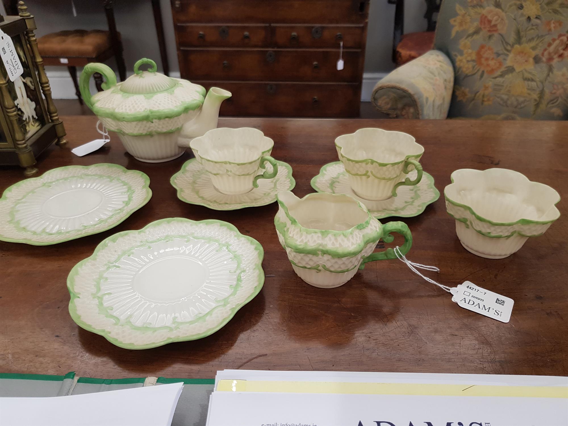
Query: Which has the larger depth value, the tag with barcode @ [482, 301] or the teapot lid @ [146, 80]?
Result: The teapot lid is farther.
Query: Range to the belleek teapot @ [152, 110], in centimeters?
Result: I'd say 65.8cm.
Query: Tell me if the second teacup @ [379, 162] is farther away than point [457, 355].
Result: Yes
Query: For this image, determine the depth of point [94, 337]. (in centimeters)
Result: The camera is 48.0cm from point [94, 337].
Query: Is point [40, 84] in front of point [237, 334], as seen from the camera?
Result: No
